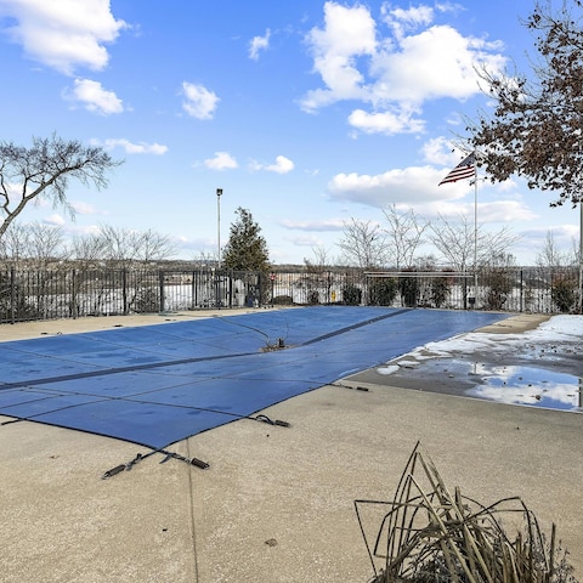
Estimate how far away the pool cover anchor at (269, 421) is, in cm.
447.5
